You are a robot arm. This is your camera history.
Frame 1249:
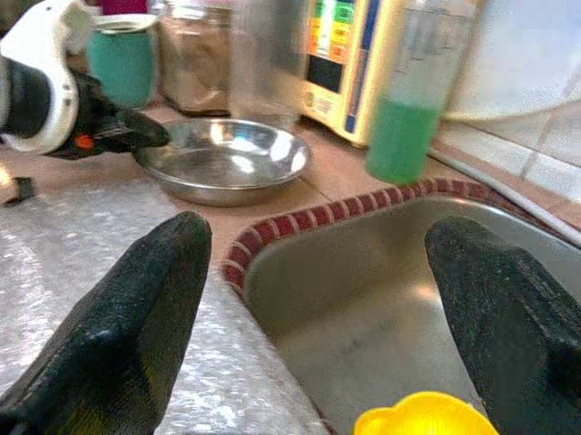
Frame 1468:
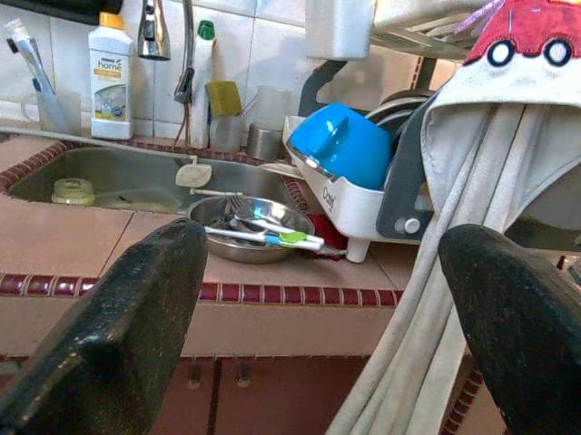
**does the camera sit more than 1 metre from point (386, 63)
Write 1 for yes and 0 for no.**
0

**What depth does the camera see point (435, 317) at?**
0.338 metres

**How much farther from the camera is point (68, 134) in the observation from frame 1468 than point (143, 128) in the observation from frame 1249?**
0.380 metres

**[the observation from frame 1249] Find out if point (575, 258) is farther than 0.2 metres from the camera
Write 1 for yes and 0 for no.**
1

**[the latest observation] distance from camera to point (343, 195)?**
0.372 metres

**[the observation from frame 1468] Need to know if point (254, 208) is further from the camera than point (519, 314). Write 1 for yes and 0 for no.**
1

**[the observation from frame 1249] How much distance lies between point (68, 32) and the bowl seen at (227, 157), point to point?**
0.165 metres

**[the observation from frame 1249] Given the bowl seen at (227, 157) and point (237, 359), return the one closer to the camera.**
point (237, 359)

